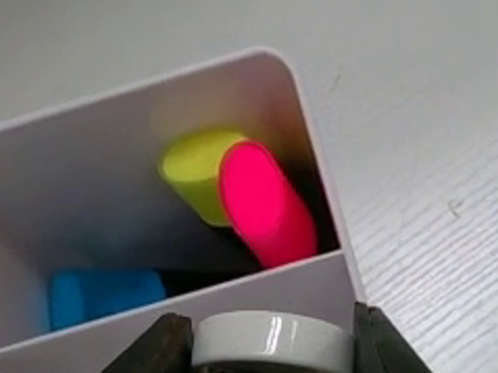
1. Depth reading at the white compartmented container at pixel x=38, y=194 (cm)? Leave out the unit.
22.2
2. Depth reading at the pink eraser at pixel x=269, y=217 (cm)? Leave out the unit.
18.9
3. Depth reading at the yellow-capped marker at pixel x=190, y=163 (cm)? Leave out the unit.
21.7
4. Set the gripper width for the pink eraser at pixel x=269, y=217: how wide is it (cm)? Leave out the unit.
1.6
